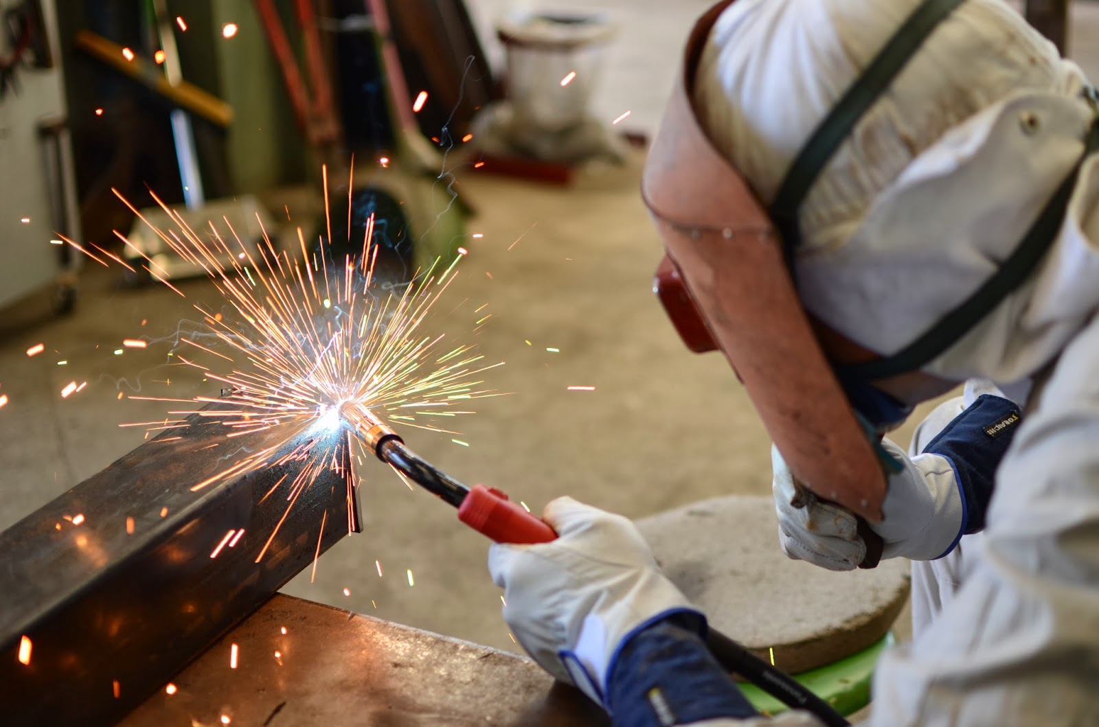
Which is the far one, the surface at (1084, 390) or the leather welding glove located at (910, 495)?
the leather welding glove located at (910, 495)

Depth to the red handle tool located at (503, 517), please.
approx. 123.2 cm

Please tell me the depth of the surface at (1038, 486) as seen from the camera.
approx. 102.9 cm

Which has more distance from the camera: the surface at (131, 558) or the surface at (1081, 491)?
the surface at (131, 558)

